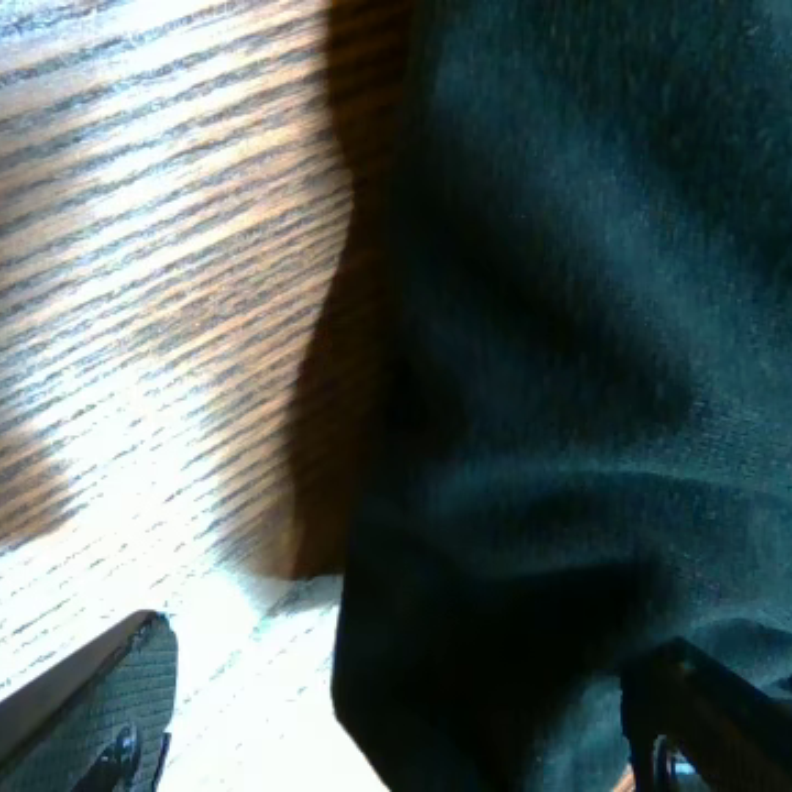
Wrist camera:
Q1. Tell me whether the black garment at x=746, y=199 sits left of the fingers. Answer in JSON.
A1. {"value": false}

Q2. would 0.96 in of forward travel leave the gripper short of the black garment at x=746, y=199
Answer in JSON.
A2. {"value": true}

